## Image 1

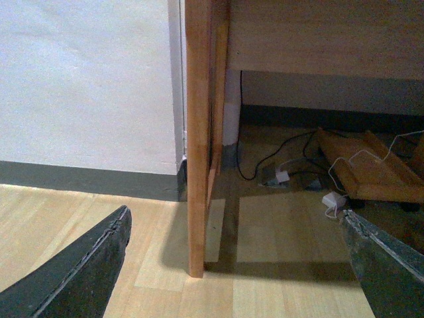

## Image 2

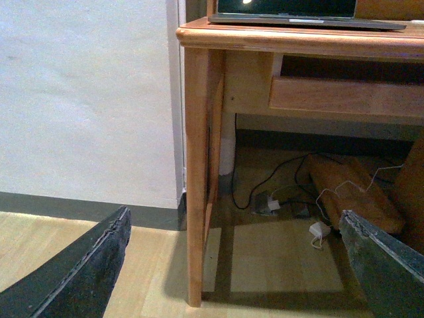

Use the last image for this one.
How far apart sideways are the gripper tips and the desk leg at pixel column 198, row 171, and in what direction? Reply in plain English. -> 32 mm left, roughly.
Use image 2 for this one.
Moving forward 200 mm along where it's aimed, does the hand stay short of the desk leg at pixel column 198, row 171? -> yes
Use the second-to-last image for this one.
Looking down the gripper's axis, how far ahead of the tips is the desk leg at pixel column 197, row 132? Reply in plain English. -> Close to 355 mm.
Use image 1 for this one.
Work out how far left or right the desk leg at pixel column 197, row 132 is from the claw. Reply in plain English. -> Close to 33 mm left.
